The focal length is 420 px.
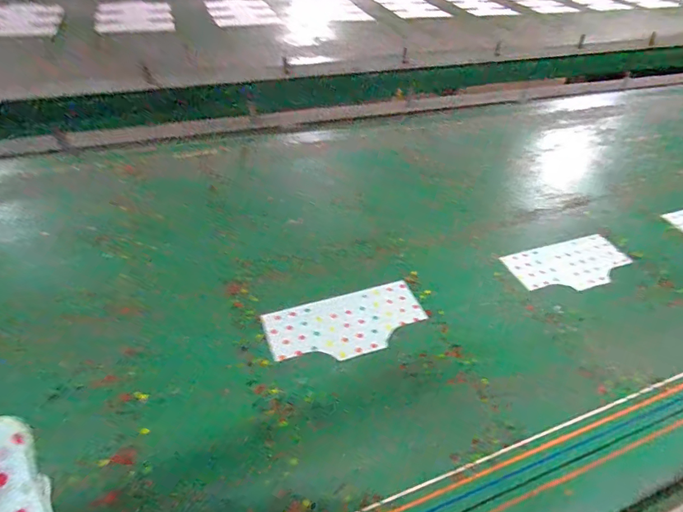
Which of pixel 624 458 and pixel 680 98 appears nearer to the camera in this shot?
pixel 624 458

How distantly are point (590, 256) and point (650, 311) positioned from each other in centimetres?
17.8

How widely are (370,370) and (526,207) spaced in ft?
2.276

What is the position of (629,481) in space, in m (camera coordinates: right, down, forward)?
(0.421, 0.330, 0.602)

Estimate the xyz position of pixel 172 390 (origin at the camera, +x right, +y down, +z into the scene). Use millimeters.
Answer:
(-253, 202, 640)

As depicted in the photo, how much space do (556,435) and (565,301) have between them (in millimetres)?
313

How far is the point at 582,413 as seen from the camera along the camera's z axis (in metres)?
0.678

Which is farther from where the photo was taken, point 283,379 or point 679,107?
point 679,107

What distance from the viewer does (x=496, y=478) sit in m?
0.593

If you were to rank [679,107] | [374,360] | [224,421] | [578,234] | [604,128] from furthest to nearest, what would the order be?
[679,107] > [604,128] > [578,234] > [374,360] > [224,421]

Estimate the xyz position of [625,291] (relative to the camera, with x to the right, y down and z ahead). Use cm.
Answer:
(60.9, 7.6, 89.1)

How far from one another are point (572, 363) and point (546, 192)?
1.944 feet

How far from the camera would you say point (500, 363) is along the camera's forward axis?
736mm

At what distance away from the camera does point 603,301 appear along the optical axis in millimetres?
865

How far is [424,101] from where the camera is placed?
1465 millimetres

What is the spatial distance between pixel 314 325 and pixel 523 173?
2.532 feet

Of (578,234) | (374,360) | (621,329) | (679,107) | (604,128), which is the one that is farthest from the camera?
(679,107)

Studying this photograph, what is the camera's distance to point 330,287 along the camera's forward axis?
1091 mm

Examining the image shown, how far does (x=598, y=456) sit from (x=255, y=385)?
21.18 inches

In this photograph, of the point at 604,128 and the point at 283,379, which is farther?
the point at 604,128

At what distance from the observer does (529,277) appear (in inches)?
35.41

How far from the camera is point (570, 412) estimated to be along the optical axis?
2.237 ft

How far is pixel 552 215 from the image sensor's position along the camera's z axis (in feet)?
3.718
